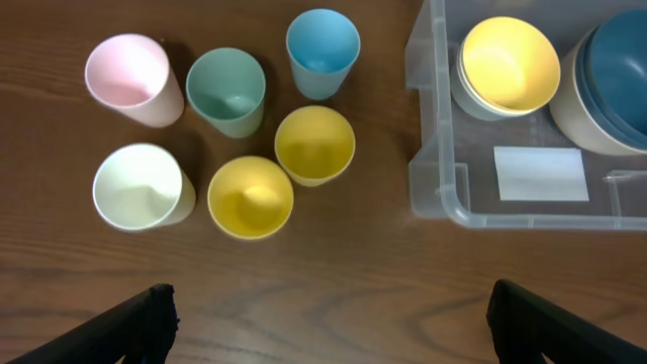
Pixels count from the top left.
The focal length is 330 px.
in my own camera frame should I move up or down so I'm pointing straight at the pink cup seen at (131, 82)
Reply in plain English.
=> It has to go up to point at the pink cup seen at (131, 82).
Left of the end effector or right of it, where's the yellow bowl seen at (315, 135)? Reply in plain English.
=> Confirmed: left.
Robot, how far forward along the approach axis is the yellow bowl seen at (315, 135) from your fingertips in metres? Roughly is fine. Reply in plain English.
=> Looks like 0.29 m.
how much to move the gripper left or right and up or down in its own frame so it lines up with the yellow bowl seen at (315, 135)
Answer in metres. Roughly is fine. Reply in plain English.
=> To center the yellow bowl seen at (315, 135) on the tool axis, the gripper moves 0.01 m to the left and 0.04 m down.
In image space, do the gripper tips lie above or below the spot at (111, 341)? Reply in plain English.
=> In the picture, the gripper tips are above the spot at (111, 341).
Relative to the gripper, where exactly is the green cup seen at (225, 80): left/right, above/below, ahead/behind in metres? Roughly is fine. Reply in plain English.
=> Travel 0.11 m to the left, 0.01 m up and 0.31 m forward.
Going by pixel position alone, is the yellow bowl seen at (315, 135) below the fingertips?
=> No.
